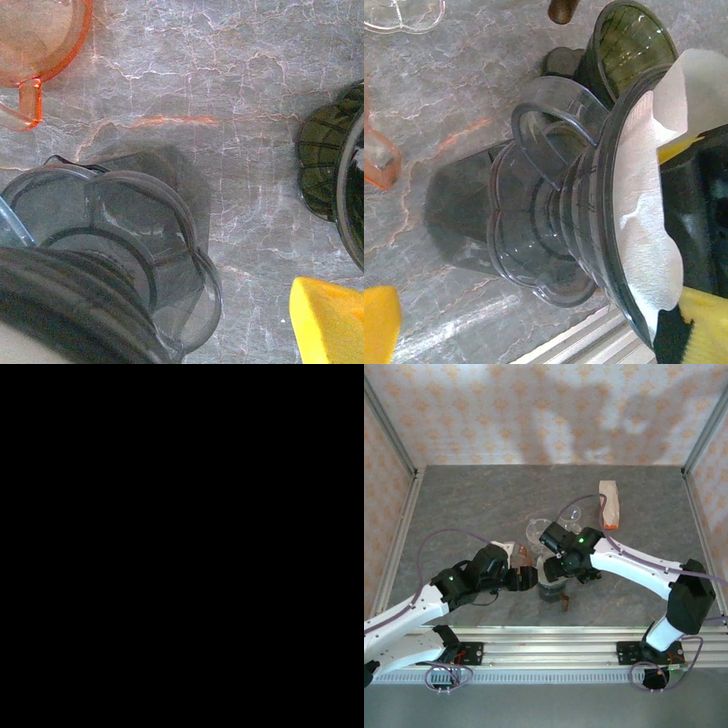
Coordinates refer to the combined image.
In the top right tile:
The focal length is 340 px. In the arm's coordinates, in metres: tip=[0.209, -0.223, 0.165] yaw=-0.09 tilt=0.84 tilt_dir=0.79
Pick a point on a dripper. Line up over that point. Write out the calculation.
Dripper: pixel (540, 221)
Spot straight below the gripper: (390, 262)
Gap right in the image ≈ 0.044 m
Gap up in the image ≈ 0.024 m
Image right, in the arm's axes = (cos(yaw), sin(yaw)) = (cos(-0.09), sin(-0.09)) = (0.996, -0.090)
Image up, in the arm's axes = (-sin(yaw), cos(yaw)) = (0.090, 0.996)
Move = gap right × image right + gap up × image up = 0.044 × (0.996, -0.090) + 0.024 × (0.090, 0.996) = (0.046, 0.020) m
Target = tip + move = (0.209, -0.223) + (0.046, 0.020) = (0.255, -0.203) m
Distance to move = √(0.046² + 0.020²) = 0.050 m
Lined up already (within 0.02 m)? 0.050 ≥ 0.02, so no
